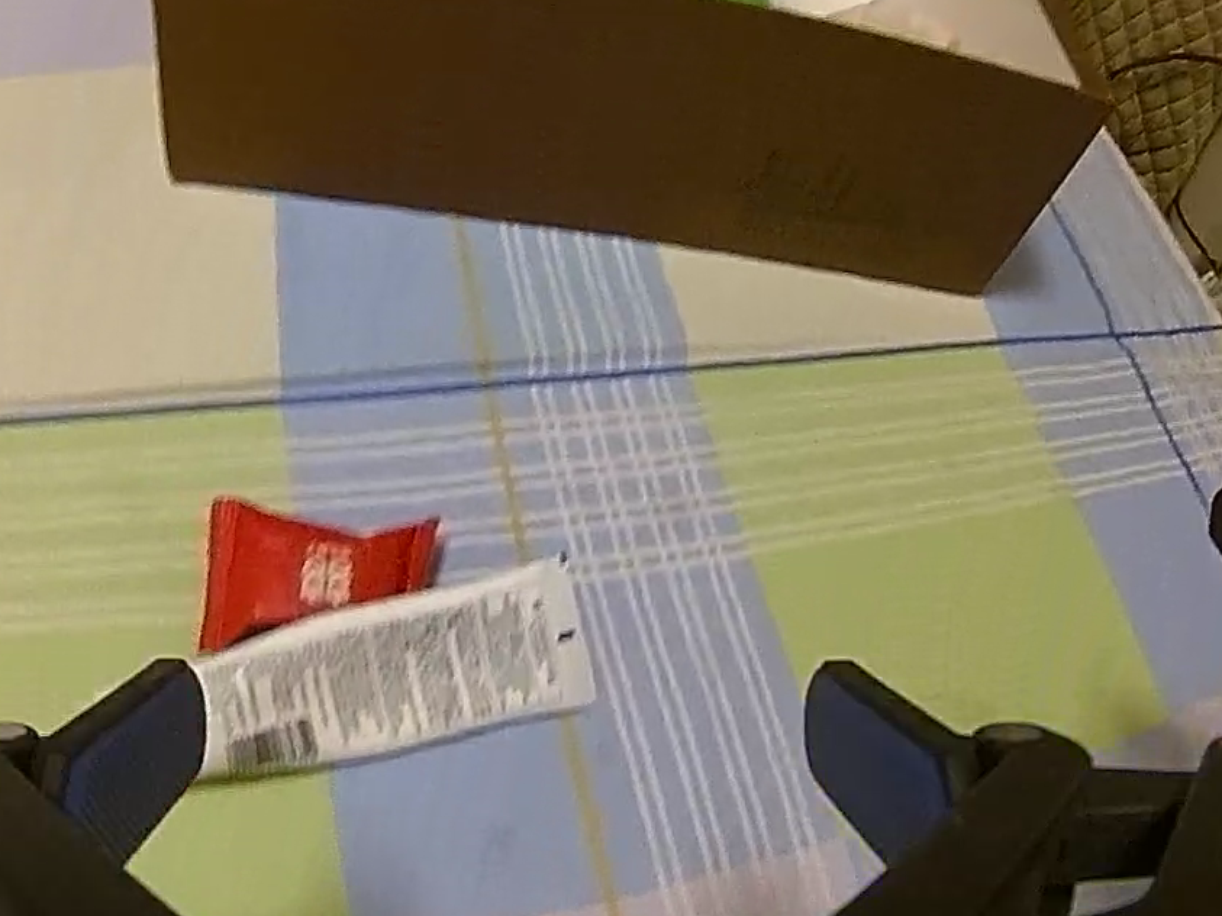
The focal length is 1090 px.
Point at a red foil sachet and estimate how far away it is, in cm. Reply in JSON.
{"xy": [305, 583], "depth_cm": 29.8}
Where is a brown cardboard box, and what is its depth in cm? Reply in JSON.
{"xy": [595, 134], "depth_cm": 37.2}
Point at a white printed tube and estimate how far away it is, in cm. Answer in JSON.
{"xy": [392, 692], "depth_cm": 29.2}
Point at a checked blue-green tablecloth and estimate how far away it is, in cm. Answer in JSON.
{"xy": [899, 597], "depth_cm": 35.3}
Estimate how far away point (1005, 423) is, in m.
0.406
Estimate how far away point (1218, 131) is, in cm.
90.6
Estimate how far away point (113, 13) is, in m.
0.446
